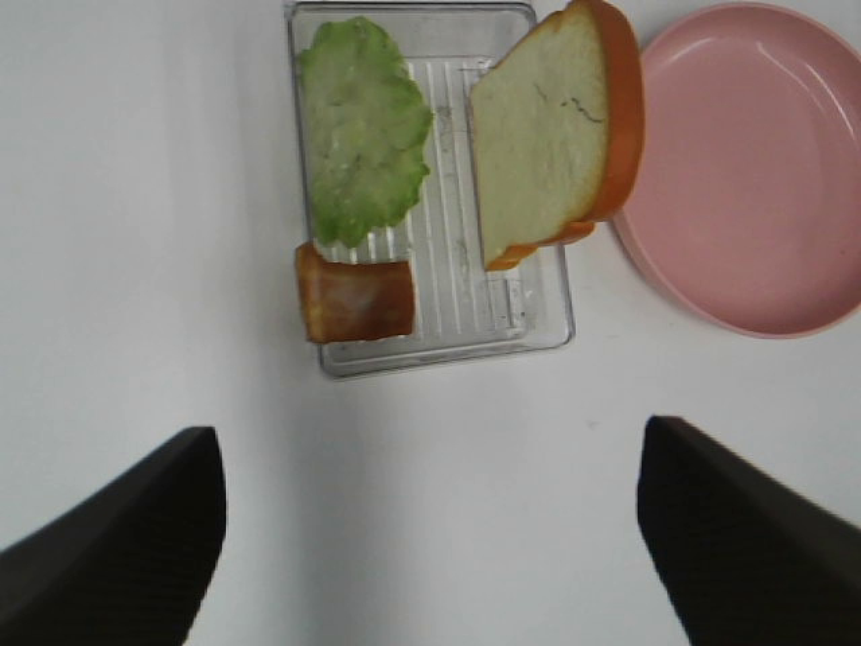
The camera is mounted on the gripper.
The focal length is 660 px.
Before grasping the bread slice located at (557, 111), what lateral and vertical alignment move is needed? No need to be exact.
Right: 61mm / up: 43mm.
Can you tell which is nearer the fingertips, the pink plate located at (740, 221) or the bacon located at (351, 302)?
The bacon.
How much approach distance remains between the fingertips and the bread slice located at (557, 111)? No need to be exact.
Approximately 205mm.
